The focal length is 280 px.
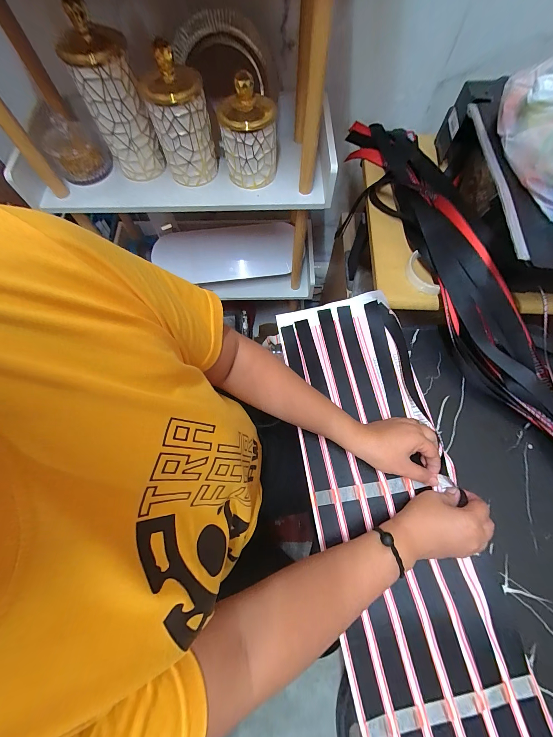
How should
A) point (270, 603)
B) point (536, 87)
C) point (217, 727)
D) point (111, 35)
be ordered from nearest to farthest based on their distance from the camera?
point (217, 727) → point (270, 603) → point (536, 87) → point (111, 35)

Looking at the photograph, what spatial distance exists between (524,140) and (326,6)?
316 mm

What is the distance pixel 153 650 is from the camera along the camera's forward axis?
18.8 cm

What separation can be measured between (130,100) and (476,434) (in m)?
0.826

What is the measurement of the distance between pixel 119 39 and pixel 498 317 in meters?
0.800

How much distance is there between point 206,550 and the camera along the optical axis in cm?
25.3

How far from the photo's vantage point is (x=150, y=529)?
0.700 feet

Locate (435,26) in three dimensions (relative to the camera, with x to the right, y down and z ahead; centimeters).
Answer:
(32.1, -69.0, 56.8)

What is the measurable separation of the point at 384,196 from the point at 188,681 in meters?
0.742

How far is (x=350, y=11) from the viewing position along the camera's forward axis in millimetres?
513

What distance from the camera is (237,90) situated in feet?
1.645

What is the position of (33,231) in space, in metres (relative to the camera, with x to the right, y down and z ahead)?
(-0.139, -0.079, 0.162)

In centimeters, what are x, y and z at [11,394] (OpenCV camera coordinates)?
(-13.9, 1.4, 14.8)

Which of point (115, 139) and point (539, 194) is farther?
point (115, 139)

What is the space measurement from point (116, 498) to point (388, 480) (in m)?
0.344

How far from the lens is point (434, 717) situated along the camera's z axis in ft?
1.035

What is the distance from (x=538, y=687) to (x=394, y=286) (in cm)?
54.4

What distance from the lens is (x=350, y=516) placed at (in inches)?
15.23

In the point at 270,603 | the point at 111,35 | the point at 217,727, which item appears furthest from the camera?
the point at 111,35

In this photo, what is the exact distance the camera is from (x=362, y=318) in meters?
0.497

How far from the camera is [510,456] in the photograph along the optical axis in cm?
42.1

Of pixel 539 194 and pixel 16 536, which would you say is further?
pixel 539 194
